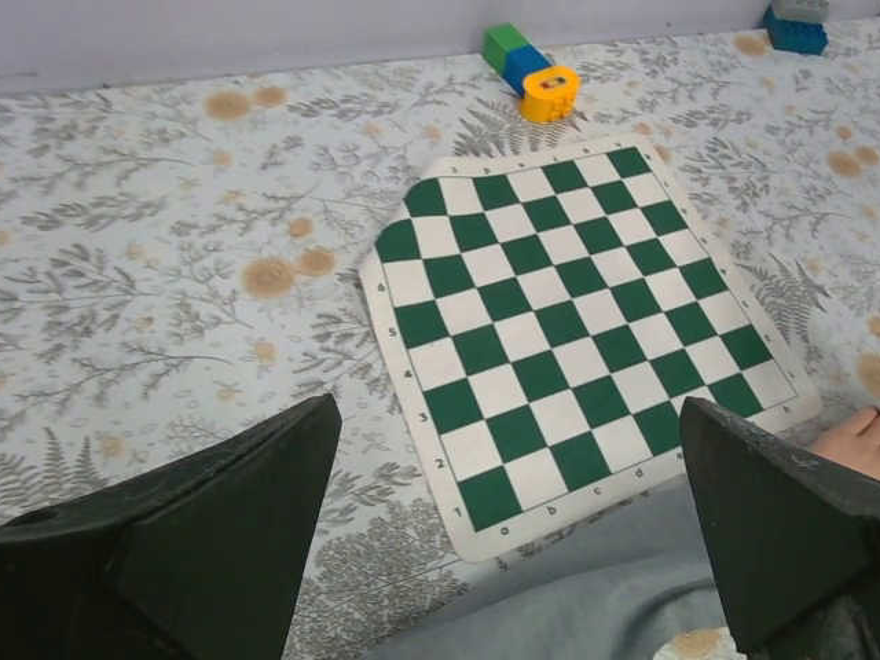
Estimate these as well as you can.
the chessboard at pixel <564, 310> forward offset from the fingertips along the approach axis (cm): 26.0
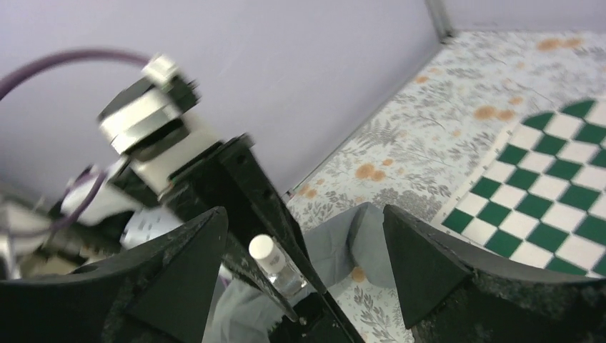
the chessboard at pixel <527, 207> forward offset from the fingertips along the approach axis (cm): 17.2
